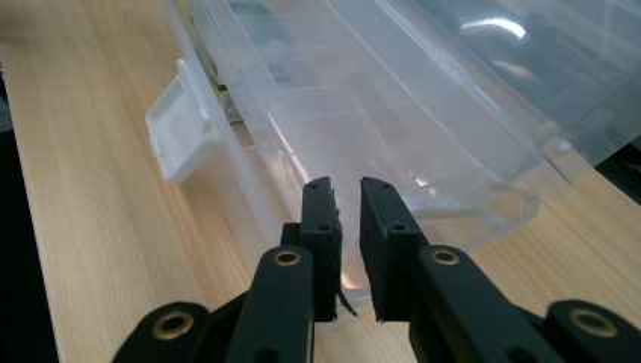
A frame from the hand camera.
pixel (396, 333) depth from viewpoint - 0.245 meters
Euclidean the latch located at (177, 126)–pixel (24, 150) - 0.136 meters
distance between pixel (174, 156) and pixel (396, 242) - 0.196 meters
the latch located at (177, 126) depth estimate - 0.238 meters
